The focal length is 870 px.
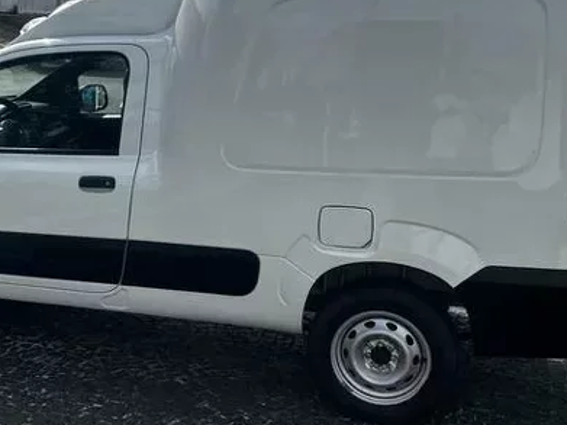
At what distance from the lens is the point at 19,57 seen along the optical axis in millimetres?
4338

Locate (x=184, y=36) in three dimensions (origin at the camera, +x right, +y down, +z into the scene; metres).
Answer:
(-0.47, -0.83, 4.06)

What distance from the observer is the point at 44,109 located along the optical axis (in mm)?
4447

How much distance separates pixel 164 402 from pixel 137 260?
2.31ft

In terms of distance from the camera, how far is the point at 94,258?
423cm

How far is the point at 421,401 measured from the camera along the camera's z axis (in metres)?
4.03

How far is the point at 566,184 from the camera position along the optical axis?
3.75 m

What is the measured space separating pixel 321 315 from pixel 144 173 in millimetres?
1070

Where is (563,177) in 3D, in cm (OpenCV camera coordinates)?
(116, -15, 375)

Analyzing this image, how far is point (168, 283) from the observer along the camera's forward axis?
419 cm

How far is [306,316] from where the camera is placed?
415cm

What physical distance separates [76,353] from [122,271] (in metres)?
0.74

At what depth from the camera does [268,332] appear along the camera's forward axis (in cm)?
525

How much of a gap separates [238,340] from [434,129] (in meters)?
1.91

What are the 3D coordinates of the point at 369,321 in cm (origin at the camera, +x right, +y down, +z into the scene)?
(39, 50, 404)

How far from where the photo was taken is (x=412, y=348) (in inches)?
158

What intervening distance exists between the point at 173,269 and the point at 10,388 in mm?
1013

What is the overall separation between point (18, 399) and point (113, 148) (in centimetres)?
130
